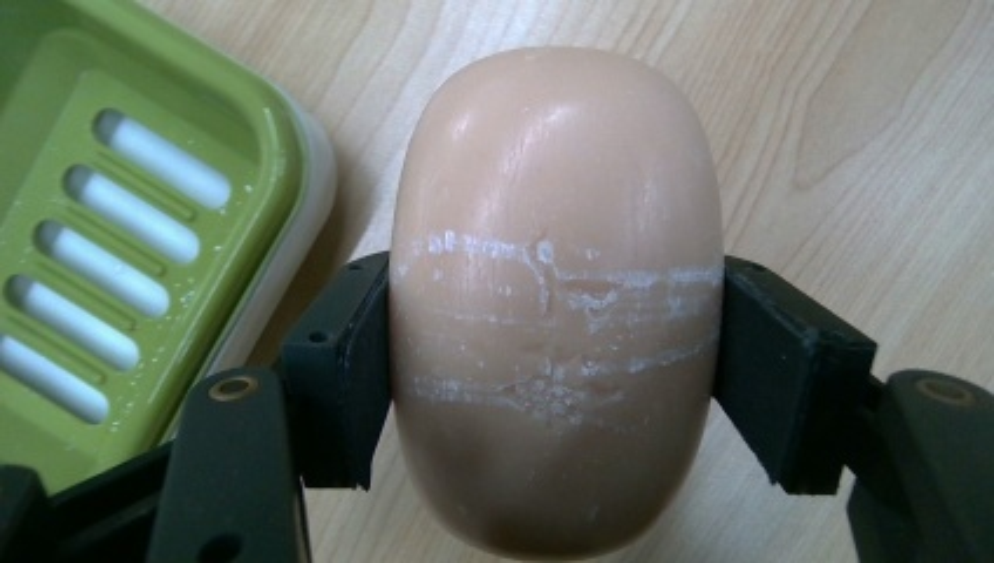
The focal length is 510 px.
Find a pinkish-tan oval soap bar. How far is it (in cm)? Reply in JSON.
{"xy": [556, 252], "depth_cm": 6.7}
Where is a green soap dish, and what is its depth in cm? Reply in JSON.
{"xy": [167, 165], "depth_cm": 13.9}
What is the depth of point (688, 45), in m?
0.138
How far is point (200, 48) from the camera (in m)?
0.110
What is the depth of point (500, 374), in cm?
7.0
